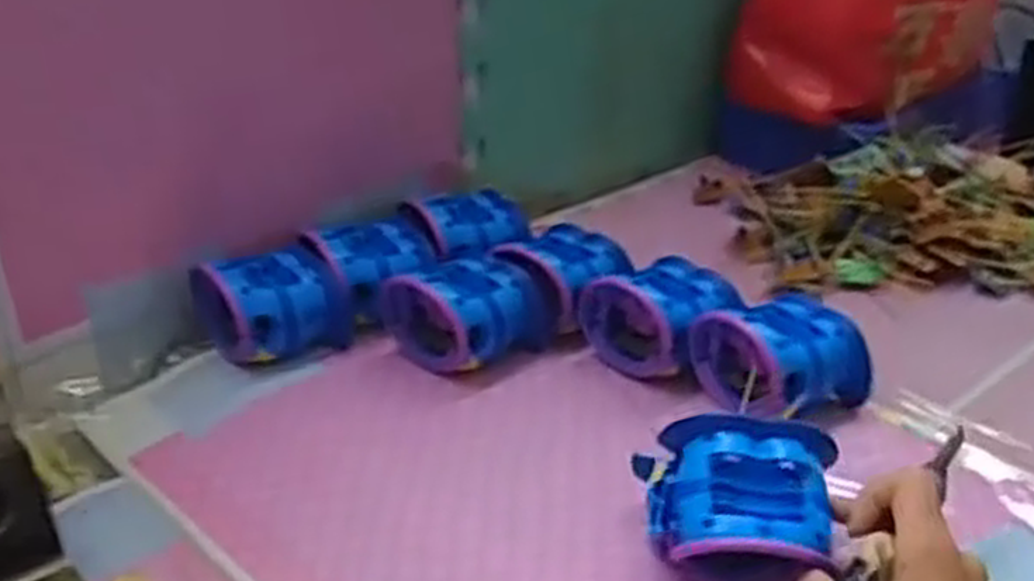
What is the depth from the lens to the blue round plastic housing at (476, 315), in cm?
78.8
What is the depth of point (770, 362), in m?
0.70
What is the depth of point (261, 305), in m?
0.75
